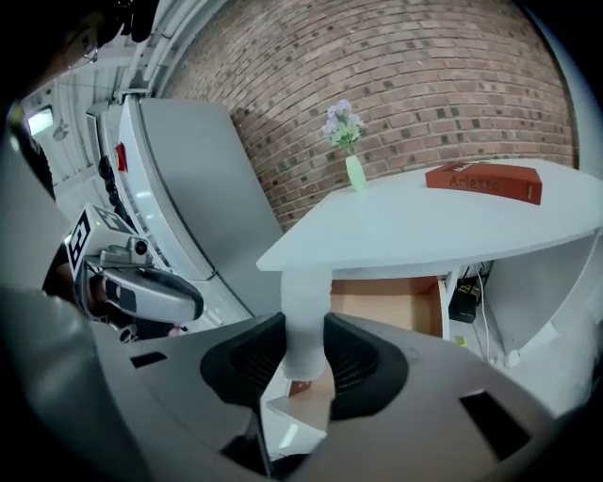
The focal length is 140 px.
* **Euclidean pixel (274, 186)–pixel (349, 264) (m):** 0.857
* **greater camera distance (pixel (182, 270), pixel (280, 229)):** pixel (280, 229)
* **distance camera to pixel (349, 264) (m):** 0.186
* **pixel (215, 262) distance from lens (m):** 0.536
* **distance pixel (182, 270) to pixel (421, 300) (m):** 0.987
